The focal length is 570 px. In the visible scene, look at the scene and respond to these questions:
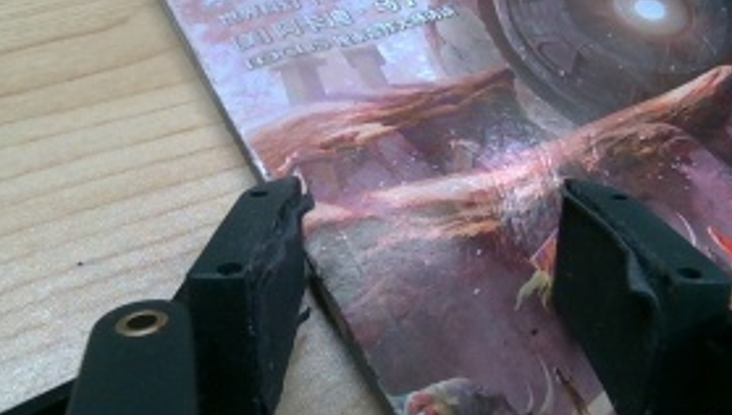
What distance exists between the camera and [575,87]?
0.142 m

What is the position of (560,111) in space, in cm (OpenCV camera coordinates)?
(4.7, -2.3, 13.7)

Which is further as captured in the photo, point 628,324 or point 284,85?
point 284,85

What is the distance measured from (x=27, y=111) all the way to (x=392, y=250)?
8.8cm

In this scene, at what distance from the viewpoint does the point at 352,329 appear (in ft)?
0.339

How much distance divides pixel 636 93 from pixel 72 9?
5.82 inches

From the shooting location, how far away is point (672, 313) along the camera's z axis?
0.212 feet

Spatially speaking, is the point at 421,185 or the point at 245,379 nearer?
the point at 245,379

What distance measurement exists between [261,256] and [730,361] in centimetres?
5.7

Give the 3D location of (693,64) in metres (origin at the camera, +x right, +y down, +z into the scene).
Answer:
(0.087, -0.038, 0.148)

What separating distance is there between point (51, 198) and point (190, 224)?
0.029m

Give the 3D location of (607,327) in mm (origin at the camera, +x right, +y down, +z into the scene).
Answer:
(33, 16, 77)

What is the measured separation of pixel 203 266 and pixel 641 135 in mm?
100

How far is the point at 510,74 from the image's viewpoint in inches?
5.64

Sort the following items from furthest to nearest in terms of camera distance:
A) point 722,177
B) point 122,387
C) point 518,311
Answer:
point 722,177, point 518,311, point 122,387

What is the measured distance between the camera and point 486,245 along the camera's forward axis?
10.7 centimetres

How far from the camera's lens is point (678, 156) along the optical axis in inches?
4.70

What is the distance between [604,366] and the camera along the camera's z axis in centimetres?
7.8

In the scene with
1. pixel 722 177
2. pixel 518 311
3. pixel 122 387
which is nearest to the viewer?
pixel 122 387

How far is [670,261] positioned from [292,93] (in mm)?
92

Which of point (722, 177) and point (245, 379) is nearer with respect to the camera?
point (245, 379)

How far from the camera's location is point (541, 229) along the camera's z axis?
104mm

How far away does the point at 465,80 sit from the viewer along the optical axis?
141 mm
